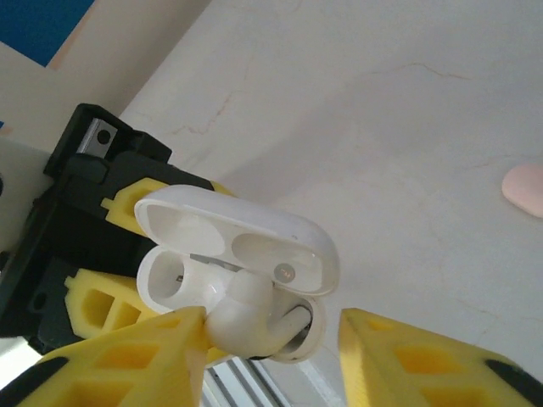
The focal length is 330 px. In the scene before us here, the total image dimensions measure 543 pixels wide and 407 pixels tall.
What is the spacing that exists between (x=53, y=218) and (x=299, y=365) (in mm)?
349

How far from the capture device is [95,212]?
0.116m

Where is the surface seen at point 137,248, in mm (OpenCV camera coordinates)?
(-59, 21, 149)

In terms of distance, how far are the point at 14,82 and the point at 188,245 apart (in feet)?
2.107

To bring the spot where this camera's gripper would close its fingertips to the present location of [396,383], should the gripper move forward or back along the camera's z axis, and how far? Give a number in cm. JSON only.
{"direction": "back", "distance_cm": 3.7}

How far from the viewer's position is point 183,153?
554 millimetres

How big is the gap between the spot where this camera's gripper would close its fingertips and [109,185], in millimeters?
74

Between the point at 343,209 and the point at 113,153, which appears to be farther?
the point at 343,209

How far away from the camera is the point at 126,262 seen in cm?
14.5

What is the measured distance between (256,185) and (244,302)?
396 mm

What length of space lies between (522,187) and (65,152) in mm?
380

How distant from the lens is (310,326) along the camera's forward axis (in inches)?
3.75

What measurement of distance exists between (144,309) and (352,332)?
0.216ft

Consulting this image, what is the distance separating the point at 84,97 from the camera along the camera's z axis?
638 mm

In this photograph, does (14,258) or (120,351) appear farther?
(14,258)

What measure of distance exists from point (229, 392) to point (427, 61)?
0.489 meters

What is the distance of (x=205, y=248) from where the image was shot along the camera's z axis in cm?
9.4

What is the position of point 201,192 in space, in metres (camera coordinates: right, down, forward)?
(-0.018, -0.003, 0.091)

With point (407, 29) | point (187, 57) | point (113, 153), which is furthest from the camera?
point (187, 57)

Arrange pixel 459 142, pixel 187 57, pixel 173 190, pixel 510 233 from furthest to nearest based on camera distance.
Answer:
pixel 187 57 > pixel 459 142 > pixel 510 233 > pixel 173 190

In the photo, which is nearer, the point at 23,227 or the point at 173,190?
the point at 173,190

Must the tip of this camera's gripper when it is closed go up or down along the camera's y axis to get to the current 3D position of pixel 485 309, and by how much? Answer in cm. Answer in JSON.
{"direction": "down", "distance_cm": 7.4}

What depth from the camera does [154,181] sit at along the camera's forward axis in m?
0.115

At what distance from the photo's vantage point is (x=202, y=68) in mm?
585

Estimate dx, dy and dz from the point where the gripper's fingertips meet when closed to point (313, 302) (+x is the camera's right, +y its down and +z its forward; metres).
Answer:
(0.011, -0.005, 0.002)

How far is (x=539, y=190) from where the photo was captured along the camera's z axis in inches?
12.37

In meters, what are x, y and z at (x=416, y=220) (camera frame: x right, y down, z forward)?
(0.168, 0.020, 0.377)
